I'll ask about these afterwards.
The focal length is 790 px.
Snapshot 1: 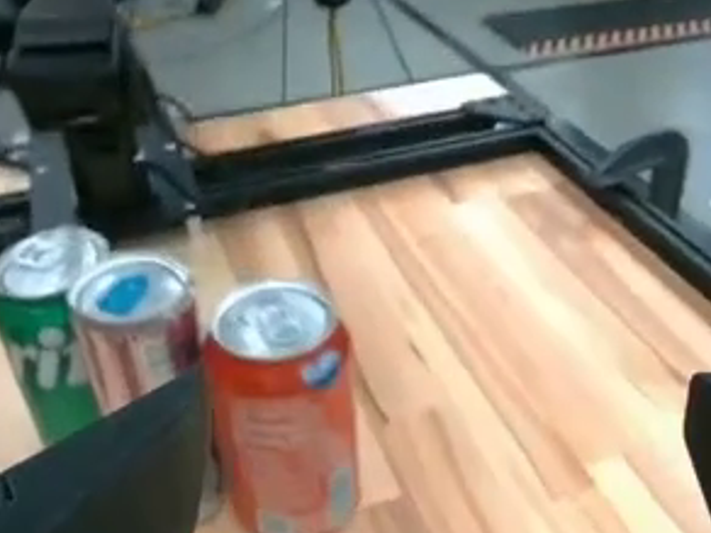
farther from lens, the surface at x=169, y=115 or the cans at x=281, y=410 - the surface at x=169, y=115
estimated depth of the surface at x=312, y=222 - 24.7in
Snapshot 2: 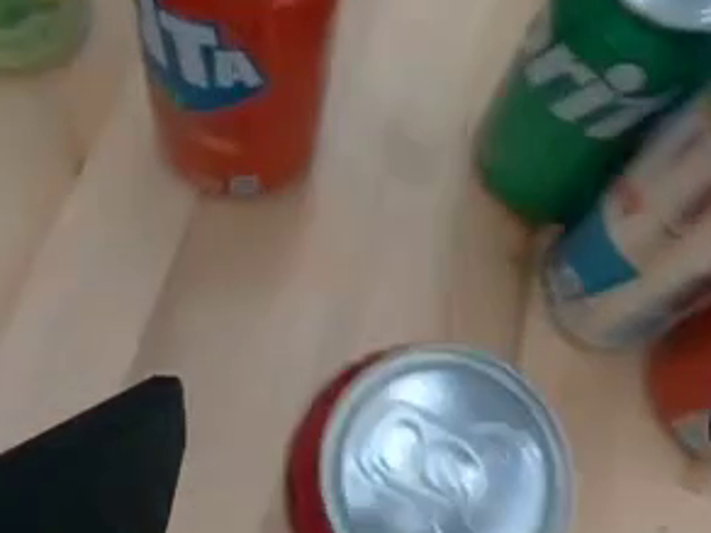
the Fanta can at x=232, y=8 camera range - 8.5in
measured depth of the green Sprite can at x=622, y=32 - 9.0in
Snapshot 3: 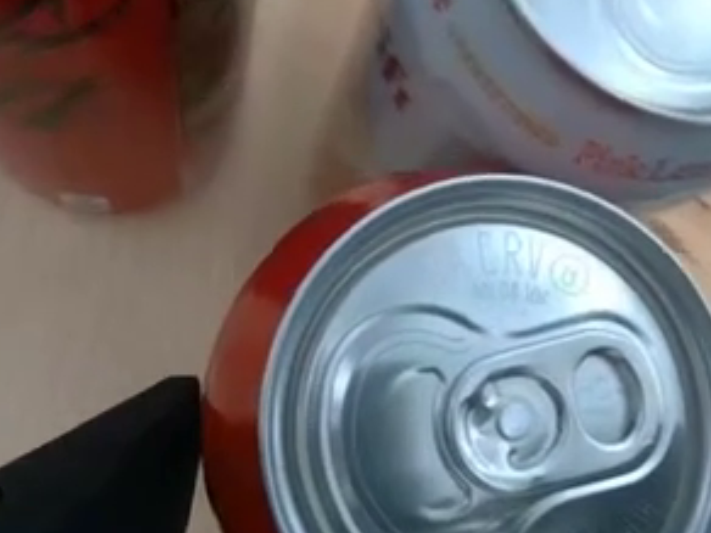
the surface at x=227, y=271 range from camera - 7.9in
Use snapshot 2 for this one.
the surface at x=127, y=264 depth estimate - 11.8in
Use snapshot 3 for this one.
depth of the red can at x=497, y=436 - 3.2in
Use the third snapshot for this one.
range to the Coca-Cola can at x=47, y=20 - 3.9in
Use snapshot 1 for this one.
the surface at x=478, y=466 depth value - 16.6in
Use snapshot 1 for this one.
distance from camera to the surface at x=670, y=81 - 110.5in
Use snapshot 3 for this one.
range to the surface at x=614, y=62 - 3.7in
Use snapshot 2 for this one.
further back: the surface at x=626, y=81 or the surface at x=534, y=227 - the surface at x=534, y=227
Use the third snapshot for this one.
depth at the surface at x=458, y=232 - 3.4in
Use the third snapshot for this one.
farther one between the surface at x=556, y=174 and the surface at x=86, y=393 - the surface at x=86, y=393
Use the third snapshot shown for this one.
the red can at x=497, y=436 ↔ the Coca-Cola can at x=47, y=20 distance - 2.9in
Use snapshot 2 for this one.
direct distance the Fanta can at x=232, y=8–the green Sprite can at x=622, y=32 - 4.4in
